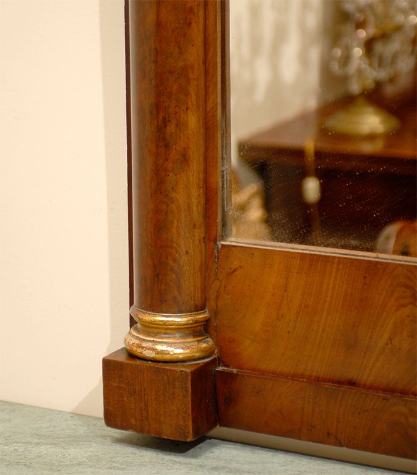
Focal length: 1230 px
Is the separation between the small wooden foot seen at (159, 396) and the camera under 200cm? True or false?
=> True
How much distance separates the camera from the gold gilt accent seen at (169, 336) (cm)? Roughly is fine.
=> 104
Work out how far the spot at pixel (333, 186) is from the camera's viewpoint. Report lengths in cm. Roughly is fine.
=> 103
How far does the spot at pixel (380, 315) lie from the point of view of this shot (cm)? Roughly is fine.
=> 100
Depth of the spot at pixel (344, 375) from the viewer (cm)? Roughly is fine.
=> 102
